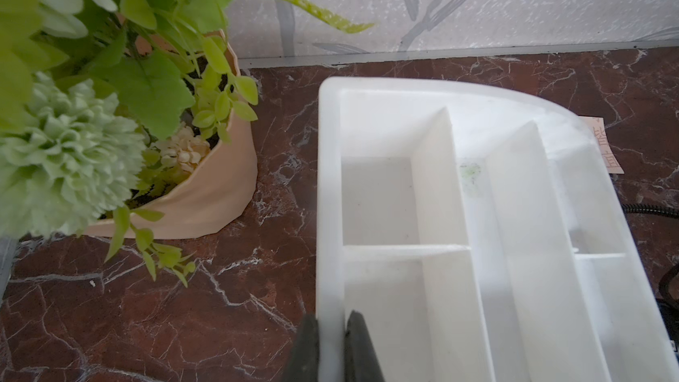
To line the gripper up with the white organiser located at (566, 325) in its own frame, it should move 11.3 cm right and 3.3 cm down.
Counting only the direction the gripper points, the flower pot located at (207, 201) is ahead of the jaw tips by 13.5 cm.
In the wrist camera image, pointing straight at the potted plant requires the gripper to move up.
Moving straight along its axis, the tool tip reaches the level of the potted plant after 5.1 cm.
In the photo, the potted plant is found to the left of the gripper.
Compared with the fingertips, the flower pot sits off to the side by 10.8 cm left.
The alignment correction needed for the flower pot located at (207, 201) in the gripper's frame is 10.8 cm left and 3.6 cm down.
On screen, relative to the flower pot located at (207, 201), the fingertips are lower.
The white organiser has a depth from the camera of 13.2 cm.
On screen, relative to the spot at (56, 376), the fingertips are higher.
